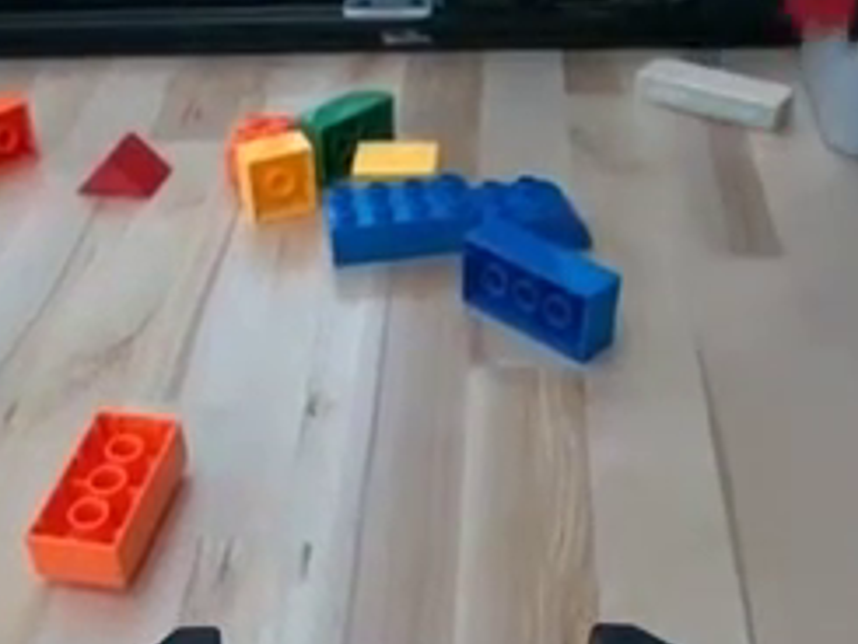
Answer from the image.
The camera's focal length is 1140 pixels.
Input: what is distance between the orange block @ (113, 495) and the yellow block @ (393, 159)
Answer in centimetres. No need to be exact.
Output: Around 24 cm
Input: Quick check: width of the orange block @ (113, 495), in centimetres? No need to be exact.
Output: Around 4 cm
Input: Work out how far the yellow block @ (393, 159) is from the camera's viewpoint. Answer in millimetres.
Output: Around 526 mm
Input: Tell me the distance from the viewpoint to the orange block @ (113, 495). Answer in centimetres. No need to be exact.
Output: Around 37 cm
